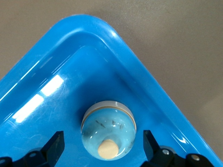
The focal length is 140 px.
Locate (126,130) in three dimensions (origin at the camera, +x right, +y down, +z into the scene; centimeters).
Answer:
(1.4, 4.6, 13.3)

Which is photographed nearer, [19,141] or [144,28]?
[144,28]

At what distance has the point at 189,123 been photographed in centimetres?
13.2

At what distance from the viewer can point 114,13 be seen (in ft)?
0.440

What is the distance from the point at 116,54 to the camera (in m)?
0.112

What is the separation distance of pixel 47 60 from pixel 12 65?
58 mm

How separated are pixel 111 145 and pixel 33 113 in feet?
0.328

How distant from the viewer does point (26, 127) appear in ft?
0.537

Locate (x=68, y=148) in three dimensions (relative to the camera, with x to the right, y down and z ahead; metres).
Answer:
(-0.056, 0.083, 0.173)

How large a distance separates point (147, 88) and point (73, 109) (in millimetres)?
91

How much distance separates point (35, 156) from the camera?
4.00 inches

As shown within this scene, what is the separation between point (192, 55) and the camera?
0.482 feet

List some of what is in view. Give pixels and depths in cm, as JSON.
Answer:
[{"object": "bell", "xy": [109, 130], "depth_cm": 13.1}]

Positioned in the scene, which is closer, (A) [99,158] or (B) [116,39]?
(B) [116,39]

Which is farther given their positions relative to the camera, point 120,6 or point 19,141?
point 19,141

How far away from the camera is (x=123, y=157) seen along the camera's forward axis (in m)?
0.179

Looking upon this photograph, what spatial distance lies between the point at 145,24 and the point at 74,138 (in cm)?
15.7

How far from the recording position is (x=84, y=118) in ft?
0.493
